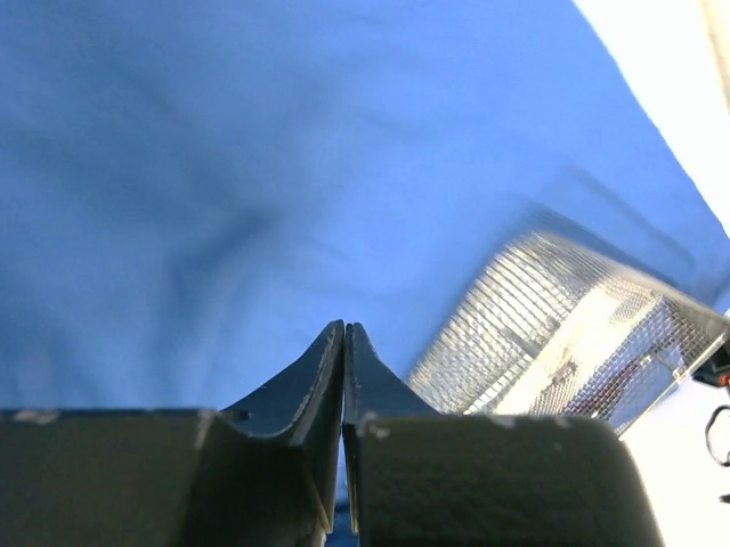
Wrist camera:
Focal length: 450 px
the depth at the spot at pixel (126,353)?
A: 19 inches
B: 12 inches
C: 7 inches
C
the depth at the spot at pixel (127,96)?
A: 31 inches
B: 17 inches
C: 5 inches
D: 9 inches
C
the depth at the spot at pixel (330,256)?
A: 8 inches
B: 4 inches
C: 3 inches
A
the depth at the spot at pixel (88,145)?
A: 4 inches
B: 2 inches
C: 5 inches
C
